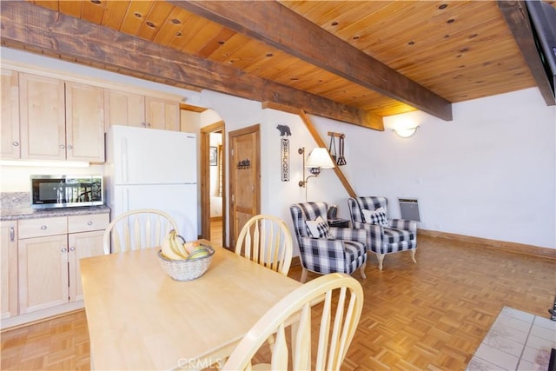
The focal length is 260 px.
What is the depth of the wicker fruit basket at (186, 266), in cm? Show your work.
Edge pixels: (159, 261), (214, 253)
Actual size ≈ 25.0 cm
Apparent size = √((214 − 159)² + (261 − 253)²) = 56 px
Depth = focal length × actual size ÷ apparent size = 260 × 25.0 ÷ 56 = 116.1 cm
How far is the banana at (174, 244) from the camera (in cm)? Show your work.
Edge pixels: (174, 229), (174, 260)
Actual size ≈ 14.7 cm
Apparent size = 260 − 229 = 31 px
Depth = focal length × actual size ÷ apparent size = 260 × 14.7 ÷ 31 = 123.3 cm
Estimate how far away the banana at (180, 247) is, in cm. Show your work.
Edge pixels: (174, 231), (182, 259)
Actual size ≈ 14.1 cm
Apparent size = √((182 − 174)² + (259 − 231)²) = 29 px
Depth = focal length × actual size ÷ apparent size = 260 × 14.1 ÷ 29 = 126.4 cm
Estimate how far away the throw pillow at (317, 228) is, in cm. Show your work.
Edge pixels: (318, 216), (325, 238)
Actual size ≈ 26.4 cm
Apparent size = √((325 − 318)² + (238 − 216)²) = 23 px
Depth = focal length × actual size ÷ apparent size = 260 × 26.4 ÷ 23 = 298.4 cm
